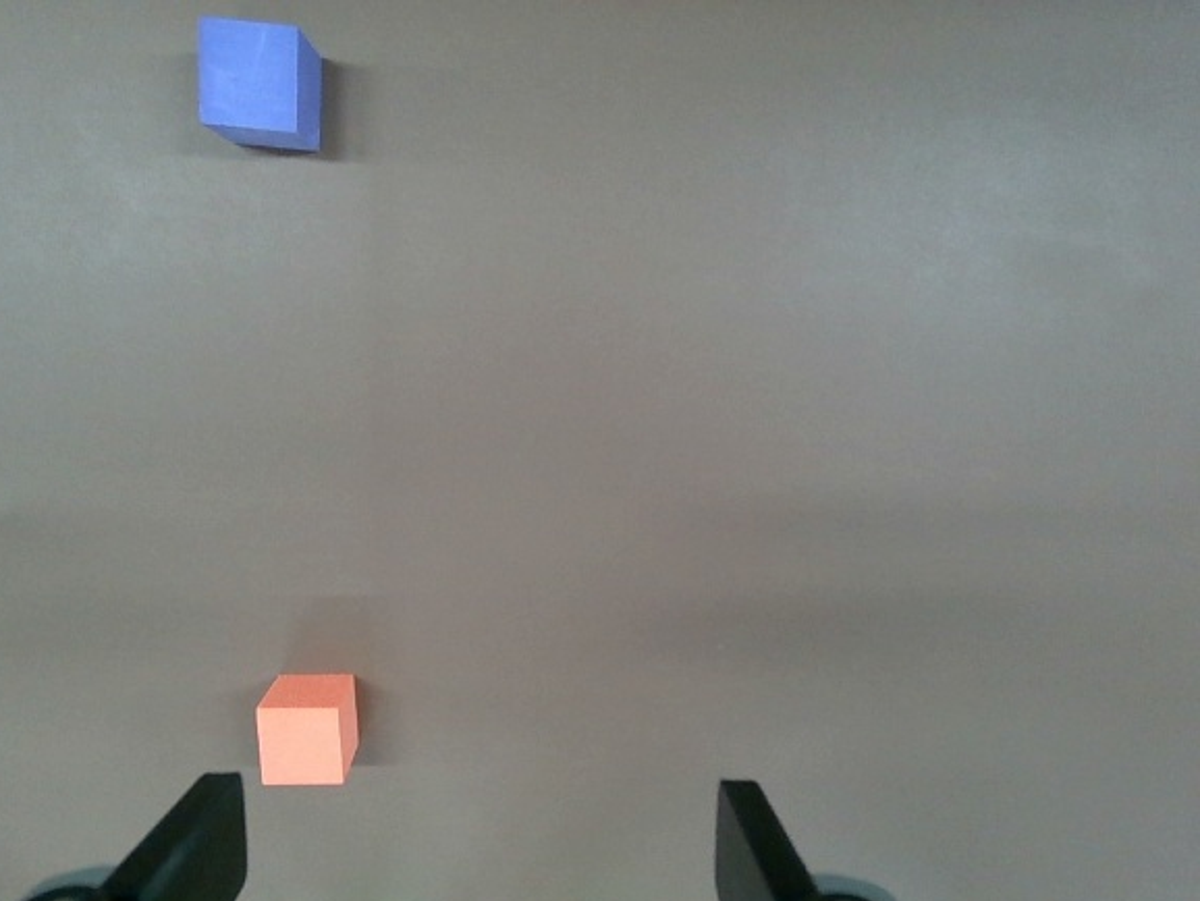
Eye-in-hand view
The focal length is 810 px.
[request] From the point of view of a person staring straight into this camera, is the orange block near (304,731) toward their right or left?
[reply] right
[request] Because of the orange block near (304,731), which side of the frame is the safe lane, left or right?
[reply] right
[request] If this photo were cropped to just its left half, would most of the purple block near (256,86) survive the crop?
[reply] yes
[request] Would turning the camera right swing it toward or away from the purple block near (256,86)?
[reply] away from
